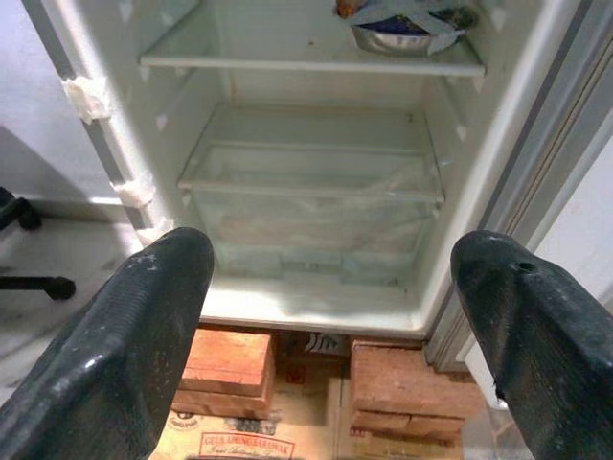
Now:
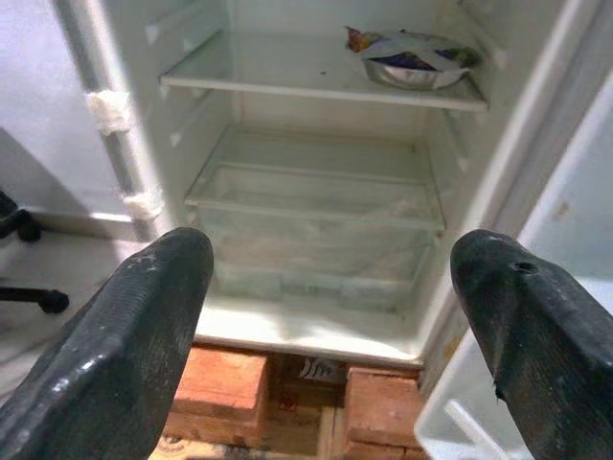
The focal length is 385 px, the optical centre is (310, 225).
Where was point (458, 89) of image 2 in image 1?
[454, 53]
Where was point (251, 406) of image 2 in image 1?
[258, 382]
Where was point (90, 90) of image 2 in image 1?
[66, 77]
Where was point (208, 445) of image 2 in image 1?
[220, 419]
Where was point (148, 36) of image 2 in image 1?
[123, 14]
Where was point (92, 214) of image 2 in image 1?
[90, 199]
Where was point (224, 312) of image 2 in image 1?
[226, 292]
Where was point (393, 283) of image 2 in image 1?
[393, 256]
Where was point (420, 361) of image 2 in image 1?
[423, 332]
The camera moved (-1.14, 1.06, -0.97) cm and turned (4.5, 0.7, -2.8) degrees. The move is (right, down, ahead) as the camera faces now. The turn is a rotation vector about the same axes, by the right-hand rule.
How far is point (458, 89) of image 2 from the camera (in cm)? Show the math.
Match in image 1: (454, 53)
Lens distortion: small
Without the rotation = (454, 53) rotated by (-4.5, -0.7, 2.8) degrees = (452, 96)
Shift in y = 96 - 89 = 7 px, too small to triangulate
Depth ~ 43.7 cm
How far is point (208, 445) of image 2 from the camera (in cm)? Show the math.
Match in image 1: (220, 419)
Lens distortion: small
Without the rotation = (220, 419) rotated by (-4.5, -0.7, 2.8) degrees = (200, 454)
Shift in y = 454 - 445 = 9 px, too small to triangulate
Depth ~ 73.4 cm
